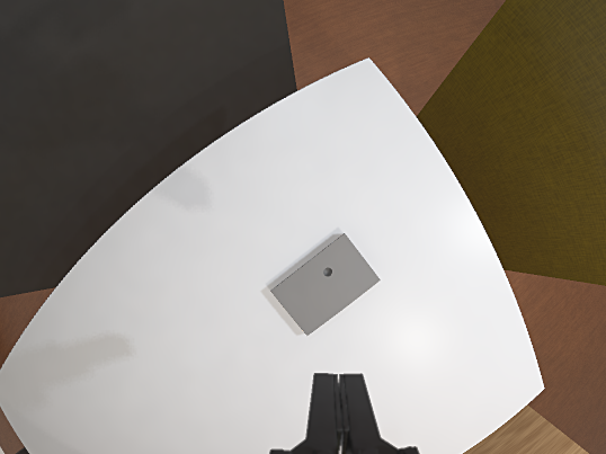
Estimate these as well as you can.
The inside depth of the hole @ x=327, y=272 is 6 mm.
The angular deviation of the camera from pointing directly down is 5 deg.
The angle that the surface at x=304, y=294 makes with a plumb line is 90 deg.
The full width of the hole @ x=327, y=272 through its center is 10 mm.
